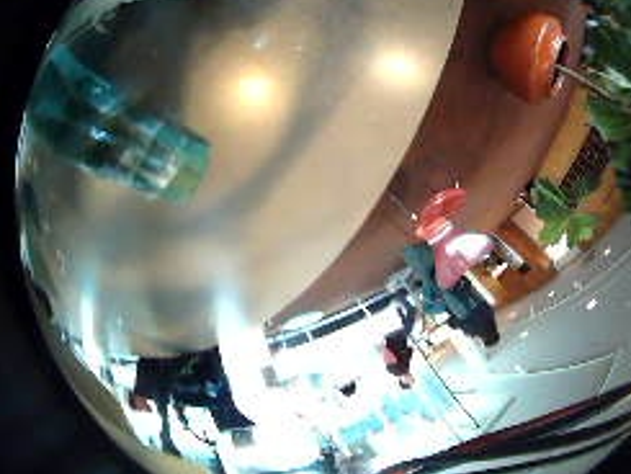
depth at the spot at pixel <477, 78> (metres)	0.7
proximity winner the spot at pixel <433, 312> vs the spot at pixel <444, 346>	spot at pixel <433, 312>
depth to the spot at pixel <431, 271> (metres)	2.1
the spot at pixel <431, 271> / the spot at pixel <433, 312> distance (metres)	0.6
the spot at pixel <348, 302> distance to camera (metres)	3.2
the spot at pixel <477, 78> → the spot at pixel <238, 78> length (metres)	1.6
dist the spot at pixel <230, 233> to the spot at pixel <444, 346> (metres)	5.9
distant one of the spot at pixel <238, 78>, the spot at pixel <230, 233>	spot at pixel <230, 233>
